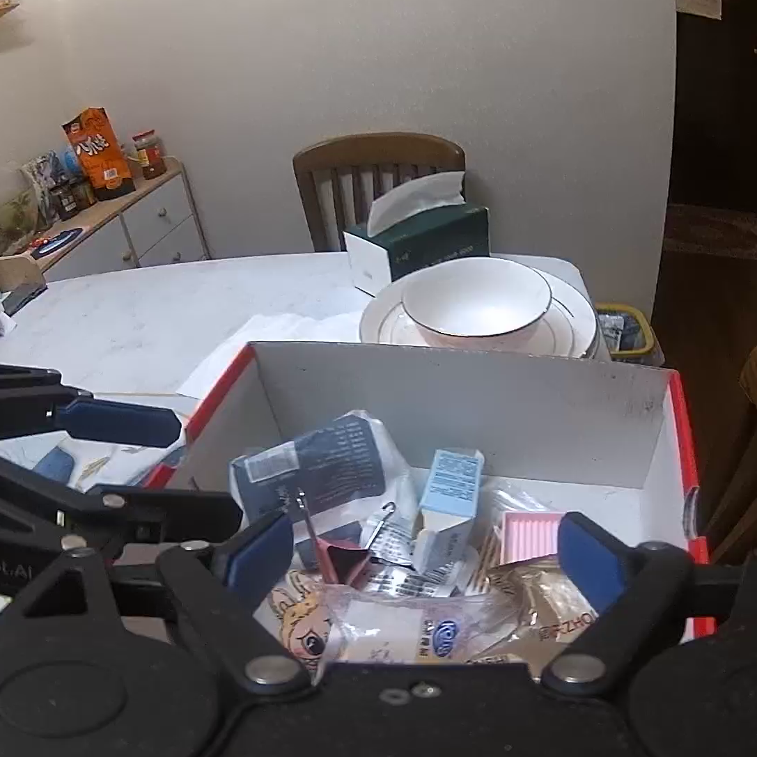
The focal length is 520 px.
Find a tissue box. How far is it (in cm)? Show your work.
Pixel: (448, 232)
Edge pixels: (350, 265), (488, 230)
Span in the image = sqrt((488 - 350)^2 + (265 - 230)^2) = 142 px
Physical span: about 16.4 cm
Distance = focal length * physical span / span in the image = 520 * 16.4 / 142 = 60.1 cm
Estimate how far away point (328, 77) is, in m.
1.056
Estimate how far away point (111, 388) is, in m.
0.504
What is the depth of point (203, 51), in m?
1.017
